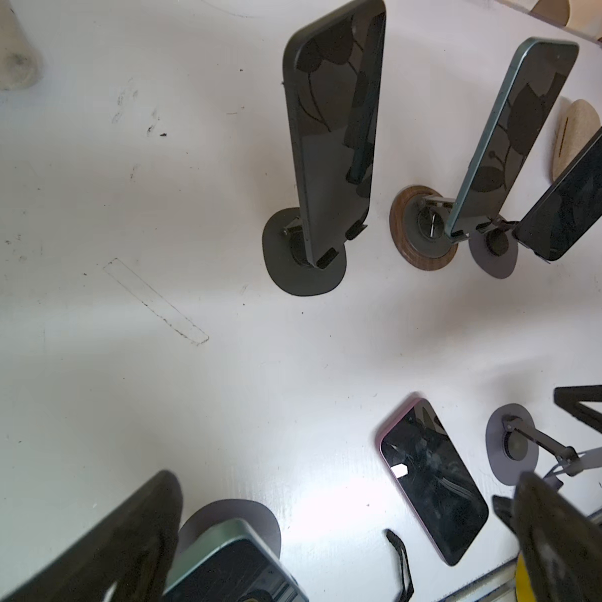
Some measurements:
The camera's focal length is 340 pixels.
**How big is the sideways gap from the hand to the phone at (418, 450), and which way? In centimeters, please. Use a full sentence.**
Centering the tool tip on the phone at (418, 450) calls for a sideways translation of 6.8 centimeters right.

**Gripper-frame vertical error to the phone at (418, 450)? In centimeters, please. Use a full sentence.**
For the arm to point straight at the phone at (418, 450), its up/down shift in the tool frame is 18.0 centimeters down.

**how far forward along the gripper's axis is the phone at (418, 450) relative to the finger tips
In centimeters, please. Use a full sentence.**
Measured along the approach axis, the fingertips are short of the phone at (418, 450) by 16.6 centimeters.

